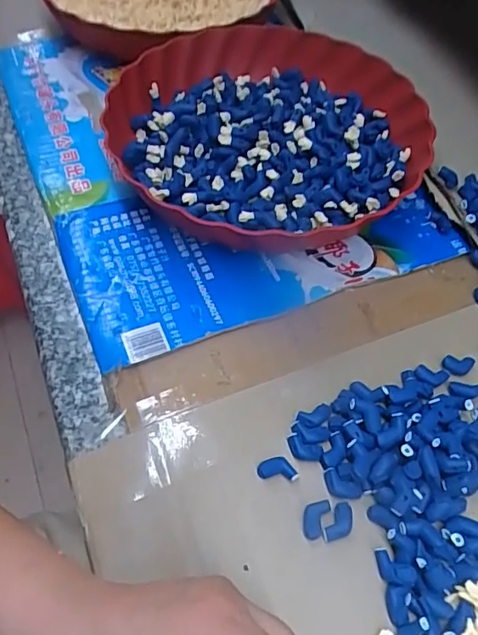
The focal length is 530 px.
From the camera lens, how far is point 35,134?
47.0 centimetres

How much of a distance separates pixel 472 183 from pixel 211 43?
0.848 feet

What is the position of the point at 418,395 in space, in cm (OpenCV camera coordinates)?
(10.9, 4.7, 32.5)

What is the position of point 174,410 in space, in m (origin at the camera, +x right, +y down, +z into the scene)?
(-0.039, 0.056, 0.322)

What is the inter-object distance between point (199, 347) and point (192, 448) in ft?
0.223

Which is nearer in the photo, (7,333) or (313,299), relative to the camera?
(313,299)

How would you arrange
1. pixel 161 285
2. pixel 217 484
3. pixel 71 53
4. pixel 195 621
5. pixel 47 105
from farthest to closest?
pixel 71 53 > pixel 47 105 > pixel 161 285 > pixel 217 484 > pixel 195 621

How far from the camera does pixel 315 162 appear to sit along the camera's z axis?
40.3cm

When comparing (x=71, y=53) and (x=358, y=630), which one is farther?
(x=71, y=53)

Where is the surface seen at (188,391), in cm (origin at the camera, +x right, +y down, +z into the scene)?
(-3.1, 4.5, 32.7)

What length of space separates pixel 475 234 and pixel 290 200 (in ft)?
0.451

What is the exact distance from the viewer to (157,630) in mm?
201

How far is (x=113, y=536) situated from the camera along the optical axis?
0.280 metres

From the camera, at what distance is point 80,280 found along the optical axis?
0.371 meters

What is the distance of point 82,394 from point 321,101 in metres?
0.323

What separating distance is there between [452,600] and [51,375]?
0.257m

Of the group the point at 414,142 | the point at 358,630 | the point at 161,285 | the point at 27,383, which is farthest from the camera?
the point at 27,383

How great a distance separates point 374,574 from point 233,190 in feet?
0.861

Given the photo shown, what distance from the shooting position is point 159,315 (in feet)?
1.161

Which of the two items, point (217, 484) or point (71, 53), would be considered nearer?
point (217, 484)

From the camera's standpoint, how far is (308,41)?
1.647 feet

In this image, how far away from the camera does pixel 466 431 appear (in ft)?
1.001

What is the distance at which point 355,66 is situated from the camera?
0.467 metres
